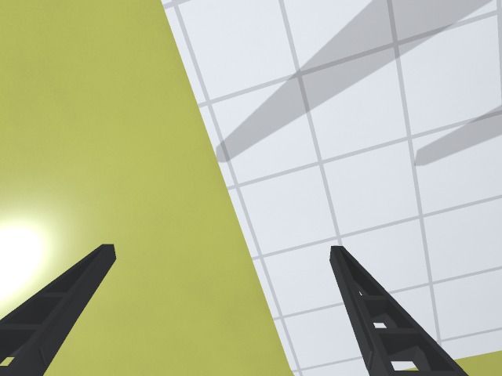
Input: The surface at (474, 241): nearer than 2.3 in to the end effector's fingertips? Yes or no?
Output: no
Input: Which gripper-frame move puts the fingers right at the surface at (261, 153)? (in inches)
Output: right 0.5, up 0.9, forward 1.3
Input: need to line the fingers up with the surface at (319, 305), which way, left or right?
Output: right
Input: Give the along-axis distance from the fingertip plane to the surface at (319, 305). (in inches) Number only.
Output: 1.1
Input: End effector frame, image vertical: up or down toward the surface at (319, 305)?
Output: down
